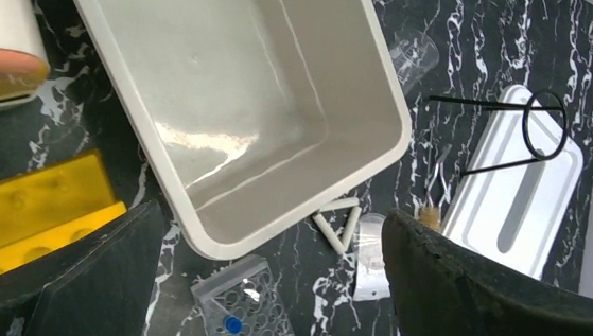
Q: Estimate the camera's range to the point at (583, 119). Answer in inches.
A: 30.8 inches.
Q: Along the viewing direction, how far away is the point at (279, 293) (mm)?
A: 510 millimeters.
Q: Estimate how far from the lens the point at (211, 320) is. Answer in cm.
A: 46.2 centimeters.
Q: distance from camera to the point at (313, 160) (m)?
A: 0.433 meters.
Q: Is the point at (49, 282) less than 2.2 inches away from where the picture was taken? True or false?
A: False.
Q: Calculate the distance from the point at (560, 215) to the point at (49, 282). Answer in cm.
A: 80.3 centimeters.
